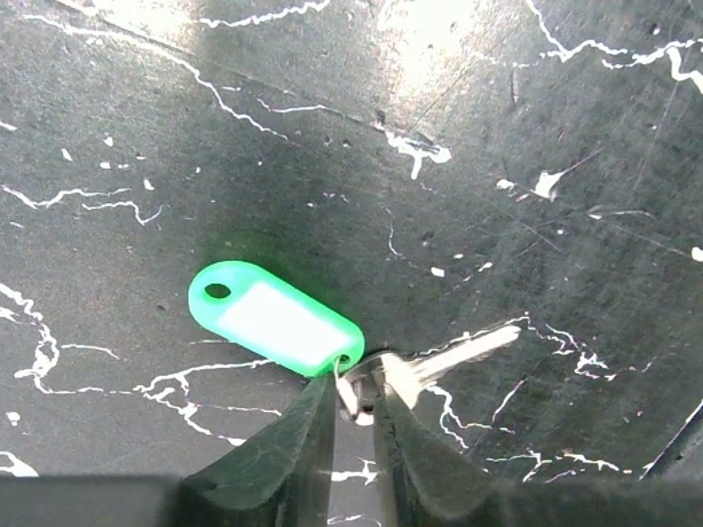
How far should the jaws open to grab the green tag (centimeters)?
1.9 centimetres
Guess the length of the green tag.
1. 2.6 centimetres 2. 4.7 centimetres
2. 4.7 centimetres
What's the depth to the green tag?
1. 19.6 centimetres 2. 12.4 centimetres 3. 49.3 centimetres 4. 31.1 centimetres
2. 12.4 centimetres
